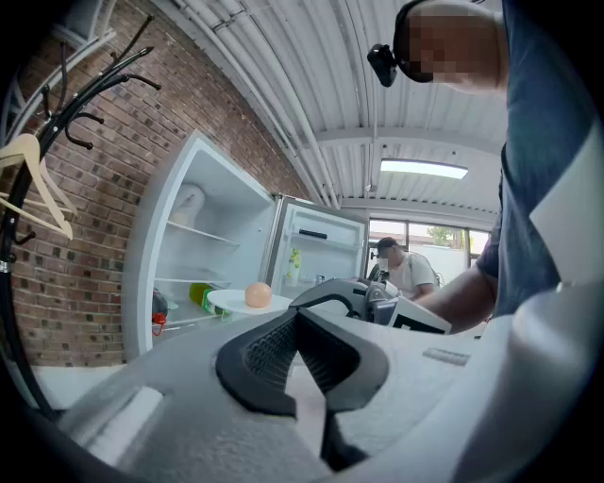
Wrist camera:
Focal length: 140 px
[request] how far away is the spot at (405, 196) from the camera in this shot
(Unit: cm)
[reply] 281.9 cm
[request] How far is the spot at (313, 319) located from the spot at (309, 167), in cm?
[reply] 229.4 cm
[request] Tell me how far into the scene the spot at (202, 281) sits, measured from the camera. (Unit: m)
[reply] 0.519 m
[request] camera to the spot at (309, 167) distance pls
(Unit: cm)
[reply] 205.7 cm
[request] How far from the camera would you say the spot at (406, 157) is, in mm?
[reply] 1795 mm
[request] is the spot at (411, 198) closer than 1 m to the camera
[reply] no
